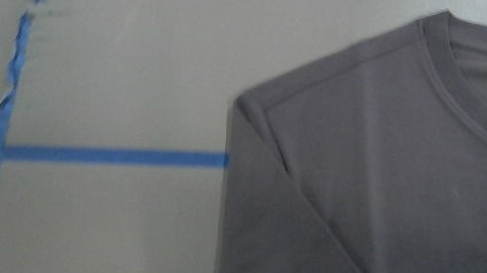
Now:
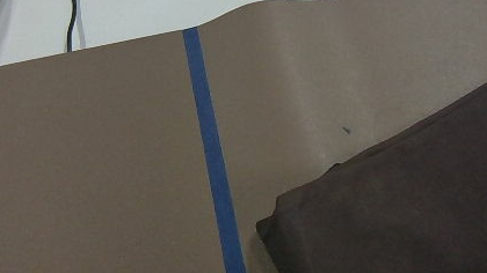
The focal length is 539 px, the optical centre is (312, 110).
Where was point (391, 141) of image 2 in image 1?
out of view
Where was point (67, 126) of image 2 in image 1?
out of view
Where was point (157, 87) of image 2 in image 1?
out of view
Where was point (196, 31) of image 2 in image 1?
out of view
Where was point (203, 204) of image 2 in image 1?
out of view
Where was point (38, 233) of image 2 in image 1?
out of view
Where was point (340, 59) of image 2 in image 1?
out of view
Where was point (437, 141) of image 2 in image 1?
out of view
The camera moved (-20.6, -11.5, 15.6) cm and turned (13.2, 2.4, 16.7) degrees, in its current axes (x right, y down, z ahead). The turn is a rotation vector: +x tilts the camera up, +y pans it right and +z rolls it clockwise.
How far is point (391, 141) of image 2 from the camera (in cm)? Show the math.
Match in image 1: out of view, so can't triangulate
Depth by eye ≈ 31.2 cm
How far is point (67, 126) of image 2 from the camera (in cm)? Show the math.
Match in image 1: out of view, so can't triangulate
Depth by eye ≈ 32.3 cm
